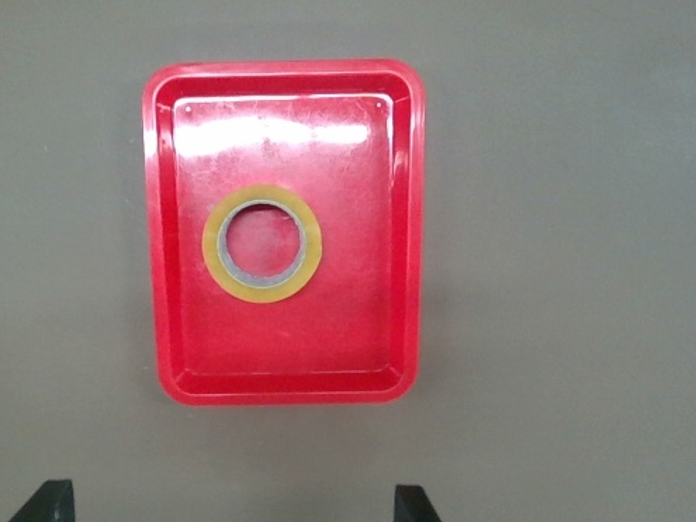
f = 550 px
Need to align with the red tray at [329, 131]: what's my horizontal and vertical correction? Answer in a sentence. Slide 0.069 meters right and 0.180 meters up.
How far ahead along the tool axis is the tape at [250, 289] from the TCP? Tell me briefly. 0.361 meters or so.
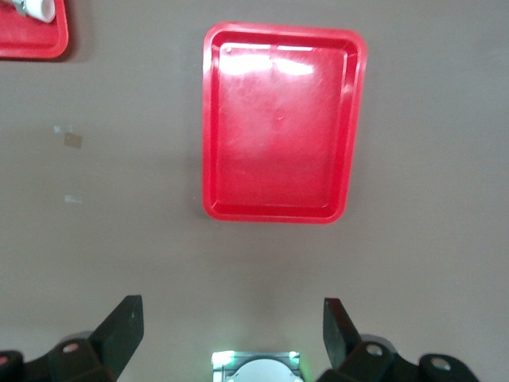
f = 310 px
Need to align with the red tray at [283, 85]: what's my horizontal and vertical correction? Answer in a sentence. Slide 0.061 meters right and 0.200 meters up.
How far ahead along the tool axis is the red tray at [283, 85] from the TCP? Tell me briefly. 0.394 meters or so.
